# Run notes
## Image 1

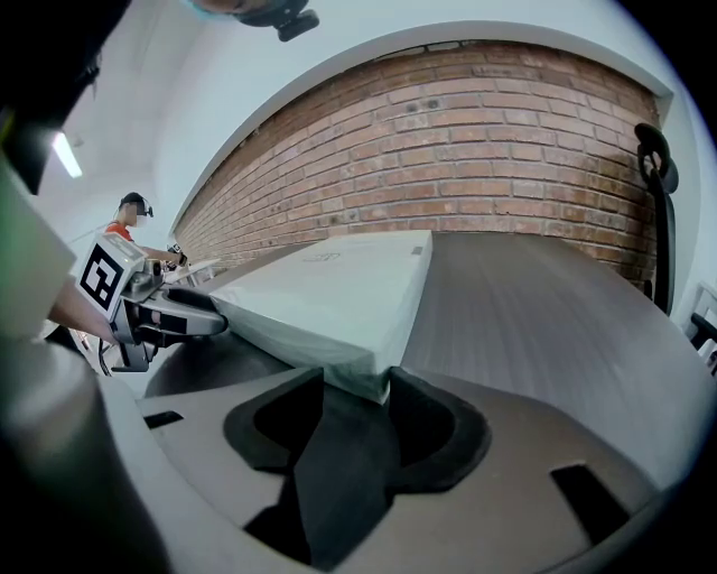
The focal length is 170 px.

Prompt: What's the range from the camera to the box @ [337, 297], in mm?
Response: Around 122 mm.

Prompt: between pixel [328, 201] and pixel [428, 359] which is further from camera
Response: Pixel [328, 201].

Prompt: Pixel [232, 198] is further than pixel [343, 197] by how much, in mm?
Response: Around 332 mm.

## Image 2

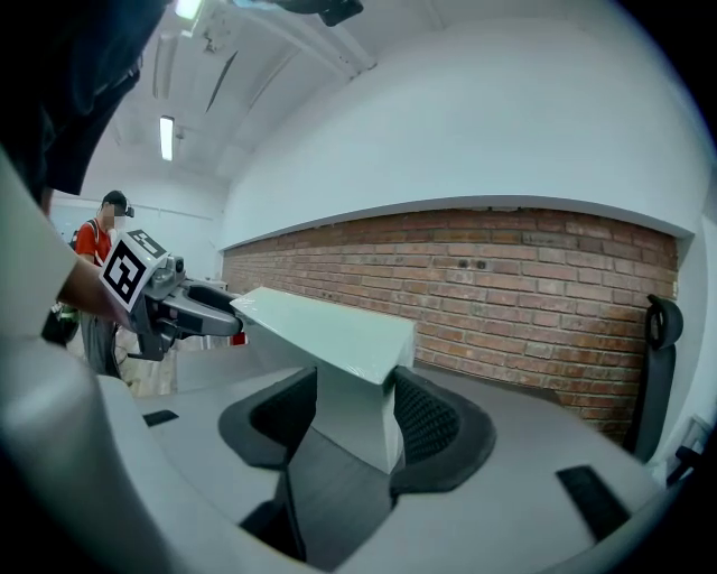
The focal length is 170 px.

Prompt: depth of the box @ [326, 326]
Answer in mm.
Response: Around 115 mm.

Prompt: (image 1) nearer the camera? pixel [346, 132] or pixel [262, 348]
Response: Pixel [262, 348].

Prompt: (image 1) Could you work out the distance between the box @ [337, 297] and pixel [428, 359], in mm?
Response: Around 92 mm.

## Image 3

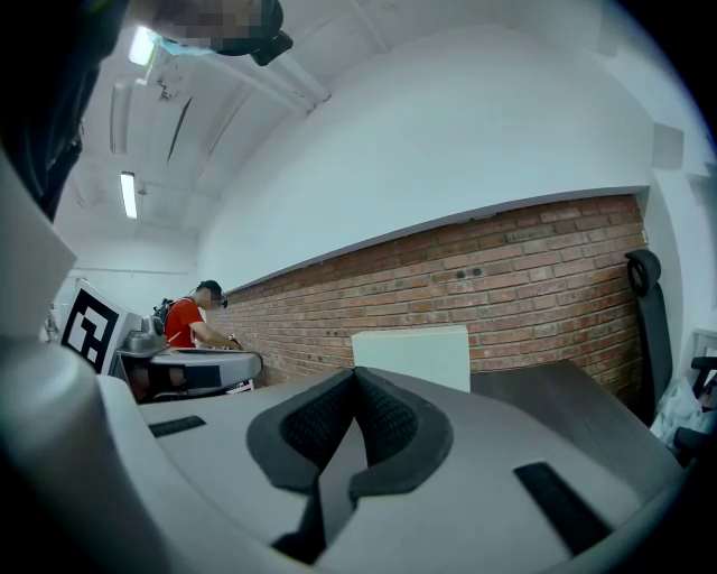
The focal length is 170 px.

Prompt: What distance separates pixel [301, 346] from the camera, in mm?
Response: Around 1187 mm.

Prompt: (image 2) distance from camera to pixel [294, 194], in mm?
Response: Around 1171 mm.

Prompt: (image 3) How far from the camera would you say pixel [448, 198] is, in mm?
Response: Around 579 mm.

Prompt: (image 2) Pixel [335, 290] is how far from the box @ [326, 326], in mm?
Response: Around 932 mm.

